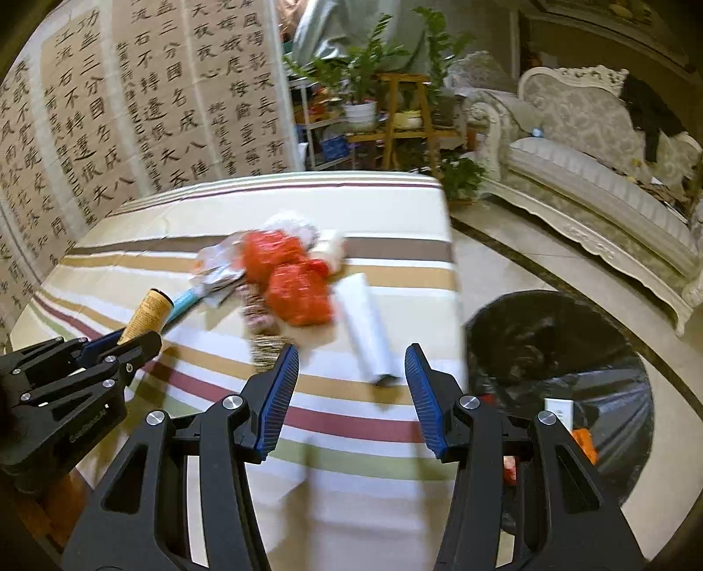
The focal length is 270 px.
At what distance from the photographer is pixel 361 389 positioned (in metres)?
0.143

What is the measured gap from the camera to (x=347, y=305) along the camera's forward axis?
0.186 metres

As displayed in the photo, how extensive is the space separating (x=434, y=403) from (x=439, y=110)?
134.4 centimetres

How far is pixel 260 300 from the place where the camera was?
7.29 inches

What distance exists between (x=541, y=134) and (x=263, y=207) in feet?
6.176

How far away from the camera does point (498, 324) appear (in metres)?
0.283

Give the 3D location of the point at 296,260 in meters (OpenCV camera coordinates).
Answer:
(-0.039, -0.016, 0.185)

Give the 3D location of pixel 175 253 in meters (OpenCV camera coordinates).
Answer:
(-0.207, -0.035, 0.267)

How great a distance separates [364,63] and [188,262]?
45.02 inches

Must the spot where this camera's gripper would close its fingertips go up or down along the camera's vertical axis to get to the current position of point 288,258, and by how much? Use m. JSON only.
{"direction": "up", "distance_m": 0.054}

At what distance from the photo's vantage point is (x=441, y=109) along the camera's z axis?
3.403ft

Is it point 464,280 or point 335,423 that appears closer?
point 335,423

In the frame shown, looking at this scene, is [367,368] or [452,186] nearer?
[367,368]

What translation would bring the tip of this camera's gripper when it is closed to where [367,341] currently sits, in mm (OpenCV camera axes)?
(7, -3, 26)

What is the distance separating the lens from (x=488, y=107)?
1.124 meters

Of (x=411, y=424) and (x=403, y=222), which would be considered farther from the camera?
(x=403, y=222)

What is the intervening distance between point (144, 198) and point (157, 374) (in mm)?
544

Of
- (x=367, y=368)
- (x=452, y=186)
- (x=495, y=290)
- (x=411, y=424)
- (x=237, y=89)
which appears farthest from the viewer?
(x=452, y=186)

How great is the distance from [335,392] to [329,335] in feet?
0.133

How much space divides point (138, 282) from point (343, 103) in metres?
1.256

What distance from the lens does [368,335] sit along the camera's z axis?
0.523 feet

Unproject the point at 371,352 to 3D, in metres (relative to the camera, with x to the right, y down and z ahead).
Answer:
(0.010, 0.038, 0.148)

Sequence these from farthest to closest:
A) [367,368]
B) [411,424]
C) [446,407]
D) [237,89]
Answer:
[237,89] → [367,368] → [411,424] → [446,407]

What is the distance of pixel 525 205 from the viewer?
125.2 cm

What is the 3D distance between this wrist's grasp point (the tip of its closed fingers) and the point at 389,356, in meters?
0.027

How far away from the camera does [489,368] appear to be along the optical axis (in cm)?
29.2

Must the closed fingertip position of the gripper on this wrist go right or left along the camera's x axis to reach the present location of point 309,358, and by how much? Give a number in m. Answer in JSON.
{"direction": "left", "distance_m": 0.027}
